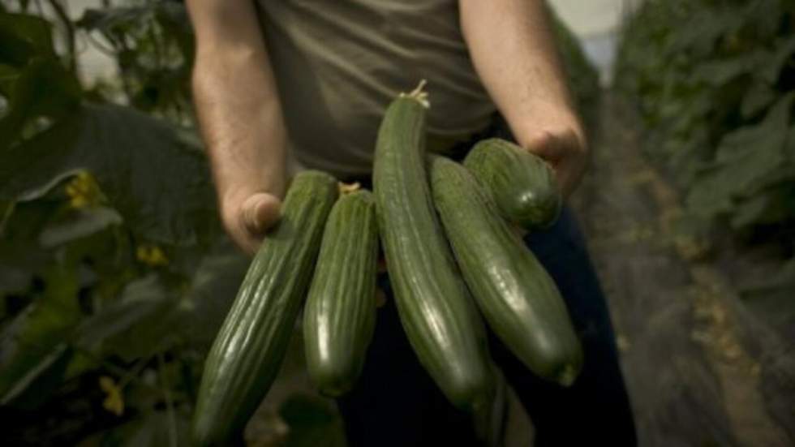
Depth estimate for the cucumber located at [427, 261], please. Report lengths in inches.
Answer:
39.5 inches.
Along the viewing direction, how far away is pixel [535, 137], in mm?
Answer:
1113 millimeters.
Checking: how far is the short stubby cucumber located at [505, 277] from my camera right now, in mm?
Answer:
966 millimeters.
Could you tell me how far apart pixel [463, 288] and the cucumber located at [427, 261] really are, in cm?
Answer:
3.6 centimeters.
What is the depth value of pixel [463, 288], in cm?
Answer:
99.7 centimeters.
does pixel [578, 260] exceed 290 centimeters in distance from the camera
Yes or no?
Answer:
No.
